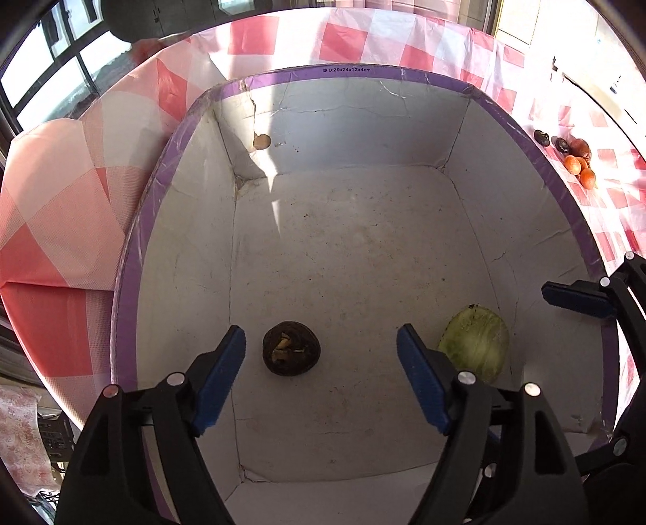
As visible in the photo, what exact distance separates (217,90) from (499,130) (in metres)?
0.230

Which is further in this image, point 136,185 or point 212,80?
point 212,80

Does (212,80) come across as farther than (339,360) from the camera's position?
Yes

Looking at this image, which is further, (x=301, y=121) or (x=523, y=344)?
(x=301, y=121)

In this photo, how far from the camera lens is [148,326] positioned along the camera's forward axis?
9.4 centimetres

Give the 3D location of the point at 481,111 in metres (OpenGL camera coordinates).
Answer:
(0.142, 0.138, -0.156)

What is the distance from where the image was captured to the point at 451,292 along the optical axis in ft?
0.633

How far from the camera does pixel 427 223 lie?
0.726ft

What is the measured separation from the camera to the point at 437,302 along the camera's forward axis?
0.623 ft

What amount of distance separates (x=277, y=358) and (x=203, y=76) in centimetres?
28.0

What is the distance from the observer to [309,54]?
22.1 cm

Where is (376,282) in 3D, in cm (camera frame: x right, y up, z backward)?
(4.5, -1.3, -19.9)

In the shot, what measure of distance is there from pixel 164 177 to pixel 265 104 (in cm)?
11.5

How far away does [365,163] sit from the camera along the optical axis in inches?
9.73

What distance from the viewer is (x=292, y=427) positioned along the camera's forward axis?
0.155 m

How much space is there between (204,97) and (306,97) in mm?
86

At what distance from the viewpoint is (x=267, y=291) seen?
0.199 metres

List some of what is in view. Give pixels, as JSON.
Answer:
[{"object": "checked tablecloth", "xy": [81, 210]}]
